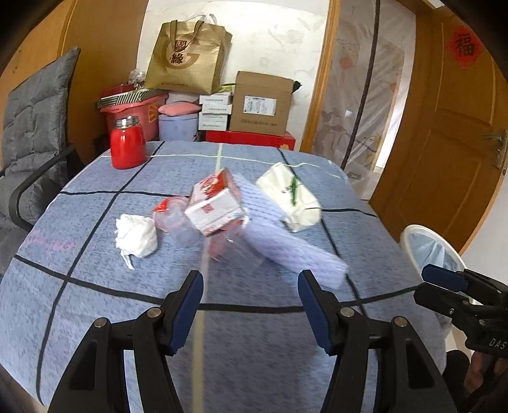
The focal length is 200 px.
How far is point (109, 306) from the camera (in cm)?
12.7
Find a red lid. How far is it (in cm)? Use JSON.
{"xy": [171, 215], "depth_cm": 18.6}
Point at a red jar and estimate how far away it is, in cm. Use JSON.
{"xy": [127, 146], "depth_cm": 30.4}
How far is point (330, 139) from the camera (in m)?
1.198
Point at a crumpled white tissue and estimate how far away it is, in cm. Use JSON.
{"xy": [136, 235], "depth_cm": 16.1}
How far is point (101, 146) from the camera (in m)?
0.595
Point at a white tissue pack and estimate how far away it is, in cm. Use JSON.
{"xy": [289, 196], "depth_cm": 24.7}
